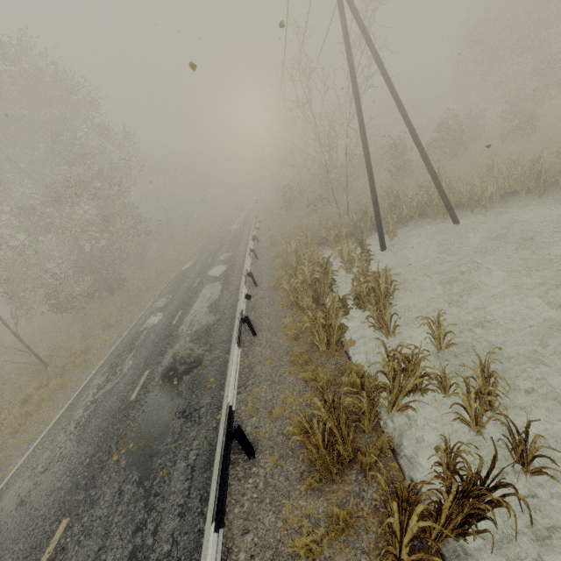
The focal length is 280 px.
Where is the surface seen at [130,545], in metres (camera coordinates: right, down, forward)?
(-2.87, 5.07, 5.36)

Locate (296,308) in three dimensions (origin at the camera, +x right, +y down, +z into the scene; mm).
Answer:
(683, 1164, 11820)

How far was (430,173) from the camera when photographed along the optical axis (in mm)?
12984

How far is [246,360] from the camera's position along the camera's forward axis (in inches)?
383

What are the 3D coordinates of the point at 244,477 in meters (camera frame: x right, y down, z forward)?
(-0.76, 4.20, 5.98)

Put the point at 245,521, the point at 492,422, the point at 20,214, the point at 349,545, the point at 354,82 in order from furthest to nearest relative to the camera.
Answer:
the point at 20,214 → the point at 354,82 → the point at 492,422 → the point at 245,521 → the point at 349,545

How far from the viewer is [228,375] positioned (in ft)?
29.9

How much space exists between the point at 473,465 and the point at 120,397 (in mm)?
10549

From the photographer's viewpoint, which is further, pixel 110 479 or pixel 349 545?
pixel 110 479

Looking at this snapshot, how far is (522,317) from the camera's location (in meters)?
7.75

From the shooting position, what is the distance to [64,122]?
19766 millimetres

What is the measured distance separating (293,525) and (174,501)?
263cm

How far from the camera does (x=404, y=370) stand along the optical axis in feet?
19.9

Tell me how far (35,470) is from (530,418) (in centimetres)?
1287

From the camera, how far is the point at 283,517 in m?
5.07

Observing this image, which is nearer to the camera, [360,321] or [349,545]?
[349,545]

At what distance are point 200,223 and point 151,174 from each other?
527 inches

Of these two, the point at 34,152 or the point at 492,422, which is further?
the point at 34,152

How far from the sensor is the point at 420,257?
12.7 meters

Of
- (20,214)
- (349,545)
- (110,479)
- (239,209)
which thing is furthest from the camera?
(239,209)

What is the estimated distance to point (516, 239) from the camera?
36.3ft

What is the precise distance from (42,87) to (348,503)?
27.4 m
